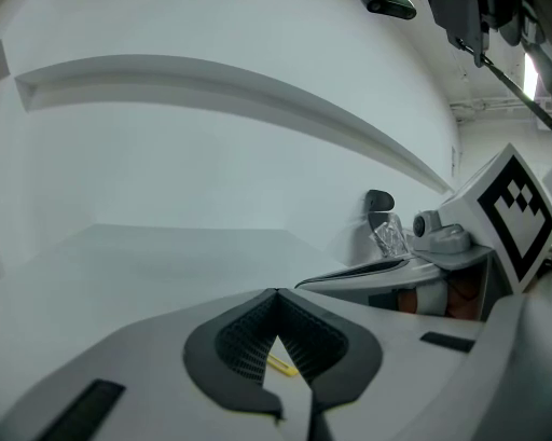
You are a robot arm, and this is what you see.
Estimate depth: point 287,113. Report lengths in centimeters. 74.5cm
In terms of distance to the camera, which is greater: point 397,156 or point 230,134? point 397,156
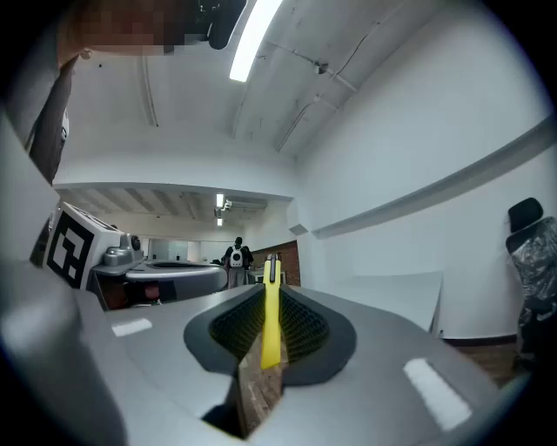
Estimate depth: the utility knife at 271,320. Report lengths in centimeters. 9.4cm
In terms of distance to the camera, which is greater: point 191,185 or point 288,204? point 288,204
